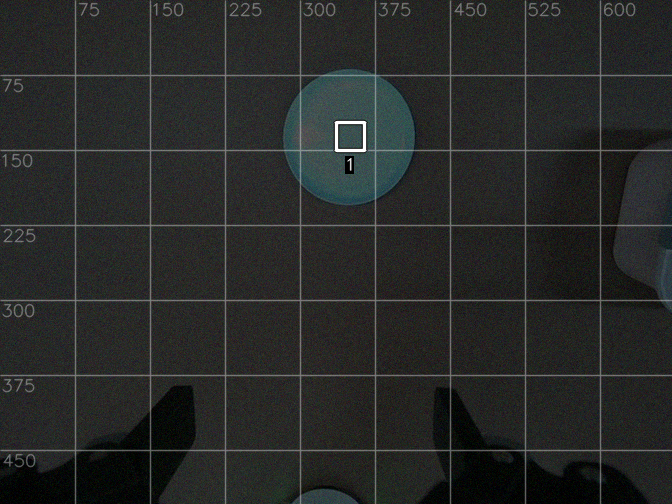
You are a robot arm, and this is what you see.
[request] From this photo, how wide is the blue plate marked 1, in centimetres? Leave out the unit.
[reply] 18.7
